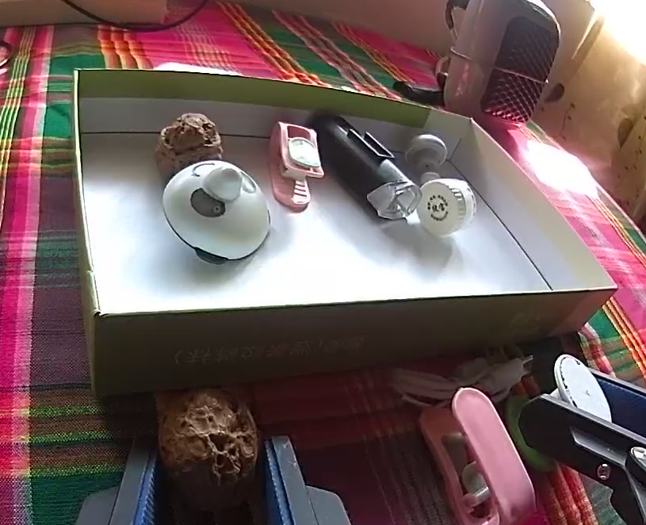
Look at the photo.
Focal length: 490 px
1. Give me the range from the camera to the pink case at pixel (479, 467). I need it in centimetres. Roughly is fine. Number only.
13
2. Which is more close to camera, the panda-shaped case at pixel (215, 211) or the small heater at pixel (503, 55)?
panda-shaped case
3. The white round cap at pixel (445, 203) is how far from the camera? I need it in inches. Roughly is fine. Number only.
9
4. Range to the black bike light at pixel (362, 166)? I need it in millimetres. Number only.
232
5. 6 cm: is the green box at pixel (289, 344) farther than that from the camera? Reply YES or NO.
YES.
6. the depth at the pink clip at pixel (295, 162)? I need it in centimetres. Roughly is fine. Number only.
21
